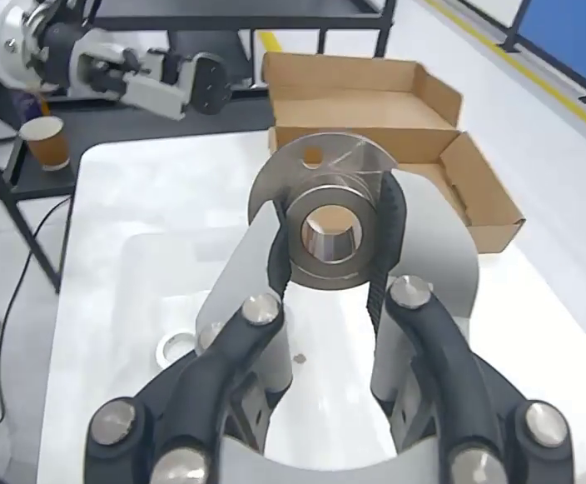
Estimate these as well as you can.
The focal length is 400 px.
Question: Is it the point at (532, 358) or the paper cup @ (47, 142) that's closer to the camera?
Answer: The point at (532, 358)

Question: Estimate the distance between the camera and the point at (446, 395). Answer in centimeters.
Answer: Roughly 6.9 centimetres

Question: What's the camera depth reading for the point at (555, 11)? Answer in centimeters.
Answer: Roughly 199.5 centimetres

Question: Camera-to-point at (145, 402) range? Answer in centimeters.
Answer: Roughly 8.1 centimetres

